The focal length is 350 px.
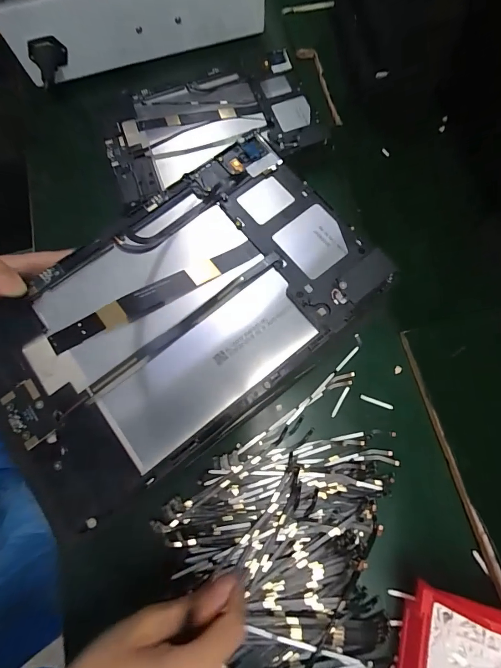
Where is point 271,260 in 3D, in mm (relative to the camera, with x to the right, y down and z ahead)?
(14, -47, 226)

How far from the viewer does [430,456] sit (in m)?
0.324

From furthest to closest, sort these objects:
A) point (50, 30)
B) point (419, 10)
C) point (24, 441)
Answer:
point (50, 30) > point (419, 10) > point (24, 441)

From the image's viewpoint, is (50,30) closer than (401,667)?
No

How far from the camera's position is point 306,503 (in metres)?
0.314

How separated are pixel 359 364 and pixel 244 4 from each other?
0.449 m

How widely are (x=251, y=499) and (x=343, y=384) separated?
0.134 meters

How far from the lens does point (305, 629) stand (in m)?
0.295

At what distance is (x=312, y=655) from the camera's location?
29.2 centimetres

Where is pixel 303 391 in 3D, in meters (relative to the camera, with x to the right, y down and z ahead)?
(0.051, 0.055, 0.341)

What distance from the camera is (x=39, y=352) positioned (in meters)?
0.218

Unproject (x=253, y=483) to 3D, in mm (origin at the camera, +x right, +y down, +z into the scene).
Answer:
(3, 133, 321)

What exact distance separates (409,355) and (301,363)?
10.6cm

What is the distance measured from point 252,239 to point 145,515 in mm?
252

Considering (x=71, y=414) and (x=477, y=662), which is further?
(x=477, y=662)

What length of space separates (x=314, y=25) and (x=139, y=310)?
1.655 ft

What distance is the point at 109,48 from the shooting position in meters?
0.419

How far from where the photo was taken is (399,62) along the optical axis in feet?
1.164

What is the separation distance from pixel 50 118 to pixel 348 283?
46.1 centimetres

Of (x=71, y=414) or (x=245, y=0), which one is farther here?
(x=245, y=0)

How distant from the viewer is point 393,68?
0.361 m

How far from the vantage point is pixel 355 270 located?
0.220 metres

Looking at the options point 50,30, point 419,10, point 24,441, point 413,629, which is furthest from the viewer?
point 50,30
